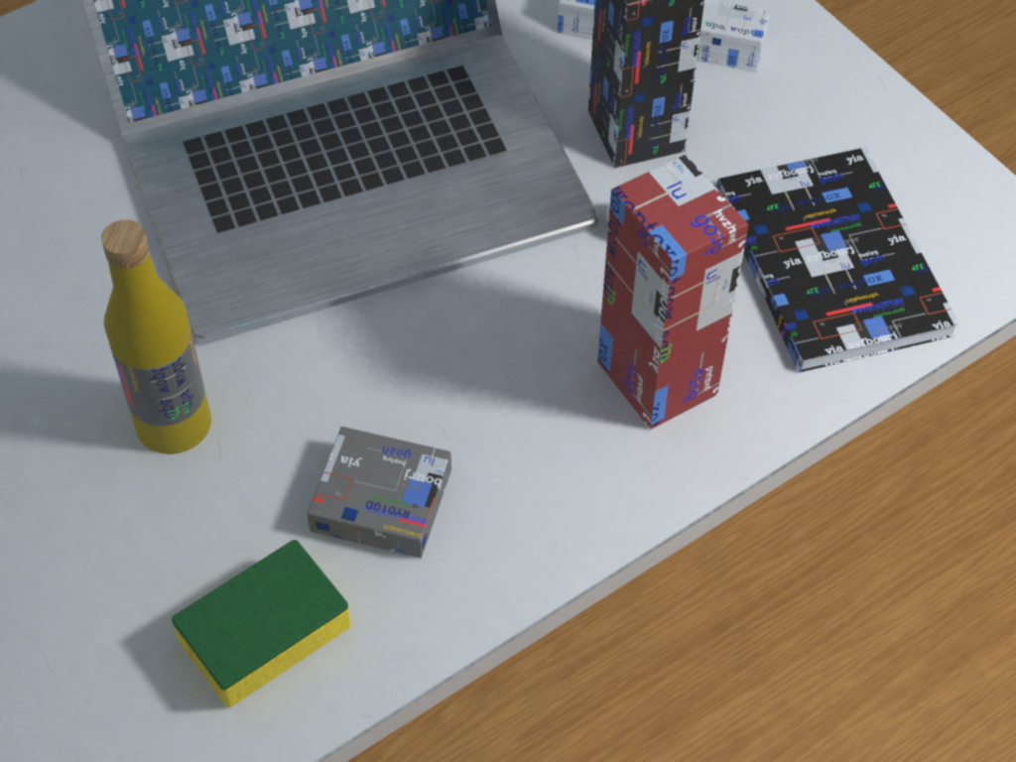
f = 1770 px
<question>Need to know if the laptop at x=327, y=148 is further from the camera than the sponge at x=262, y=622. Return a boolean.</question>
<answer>true</answer>
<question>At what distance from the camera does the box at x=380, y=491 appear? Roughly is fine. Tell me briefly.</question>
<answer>It's about 4 feet away.</answer>
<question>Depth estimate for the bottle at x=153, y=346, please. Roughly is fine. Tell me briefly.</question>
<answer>Roughly 4 feet from the viewpoint.</answer>
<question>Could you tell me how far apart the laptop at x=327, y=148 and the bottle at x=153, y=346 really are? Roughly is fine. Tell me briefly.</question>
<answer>I'd say 1 foot.</answer>
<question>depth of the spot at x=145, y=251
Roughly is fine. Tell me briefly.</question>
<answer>About 4 feet.</answer>
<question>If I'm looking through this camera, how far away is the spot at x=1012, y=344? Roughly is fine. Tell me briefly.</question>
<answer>Approximately 7 feet.</answer>
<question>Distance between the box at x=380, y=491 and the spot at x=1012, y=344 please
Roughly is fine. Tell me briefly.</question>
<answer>Estimated: 4 feet.</answer>
